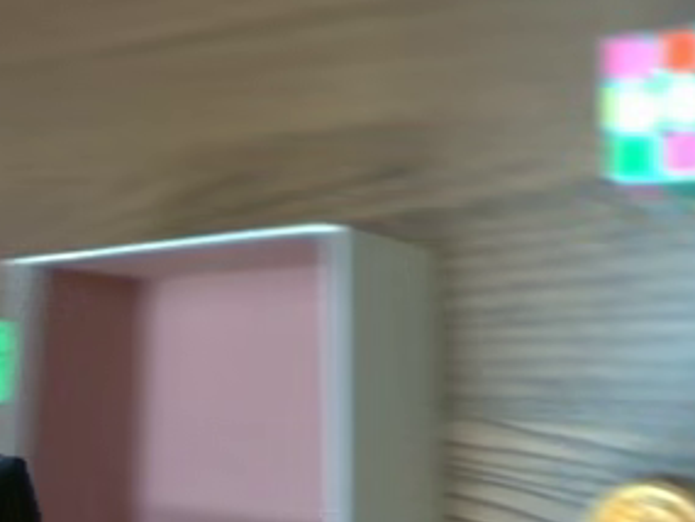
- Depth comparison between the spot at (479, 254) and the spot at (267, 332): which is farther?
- the spot at (267, 332)
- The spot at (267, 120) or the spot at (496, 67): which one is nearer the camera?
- the spot at (496, 67)
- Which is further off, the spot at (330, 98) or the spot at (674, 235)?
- the spot at (330, 98)
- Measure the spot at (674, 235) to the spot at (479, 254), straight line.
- around 3.5 inches
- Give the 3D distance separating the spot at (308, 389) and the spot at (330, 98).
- around 6.0 inches
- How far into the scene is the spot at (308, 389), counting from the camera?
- around 16.1 inches
